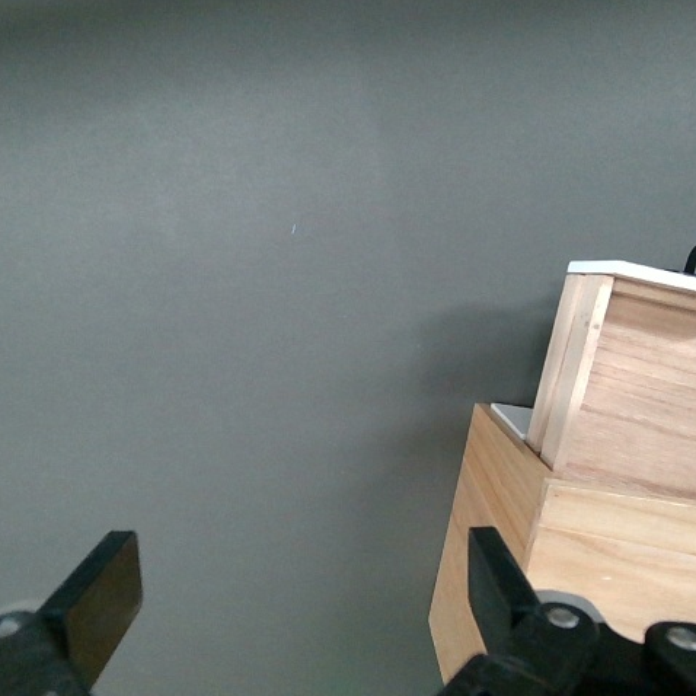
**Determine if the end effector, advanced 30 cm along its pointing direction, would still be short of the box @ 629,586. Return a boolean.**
False

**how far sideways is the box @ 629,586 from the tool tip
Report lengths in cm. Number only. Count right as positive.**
21.0

